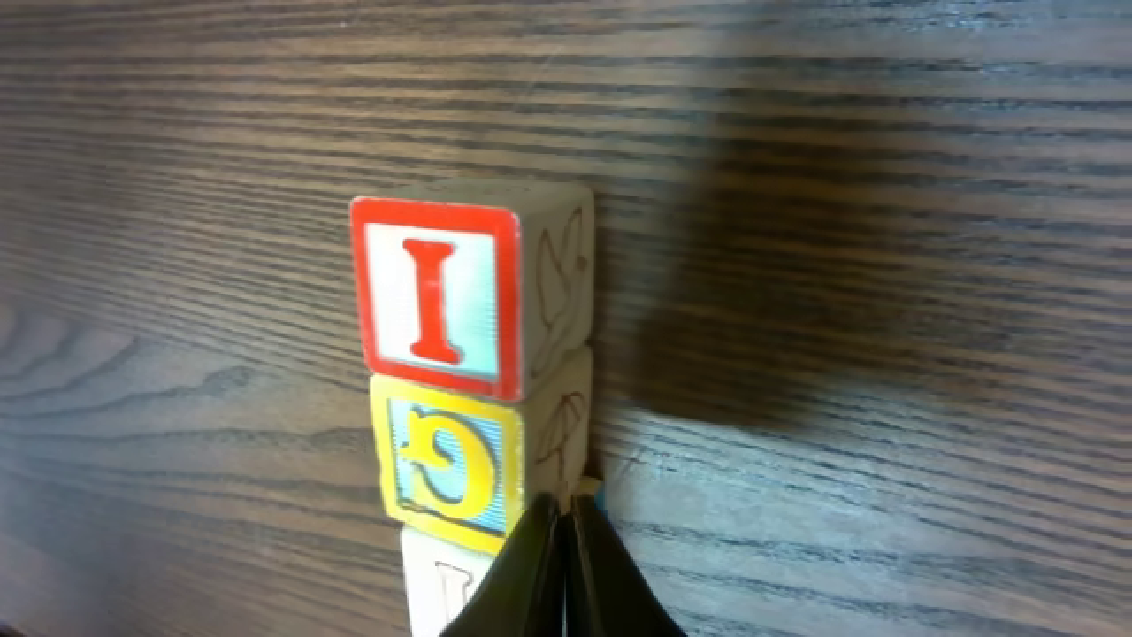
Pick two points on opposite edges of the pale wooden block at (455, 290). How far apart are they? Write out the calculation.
Actual size ≈ 4.0 cm
Endpoints: (358, 290), (591, 290)
Apparent size = 591 - 358 = 233 px
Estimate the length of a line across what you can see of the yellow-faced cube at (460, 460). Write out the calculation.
Actual size ≈ 3.9 cm
Endpoints: (381, 471), (586, 443)
Apparent size = √((586 - 381)² + (471 - 443)²) = 207 px
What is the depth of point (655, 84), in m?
0.09
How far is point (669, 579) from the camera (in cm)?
12.3
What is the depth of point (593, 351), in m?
0.11
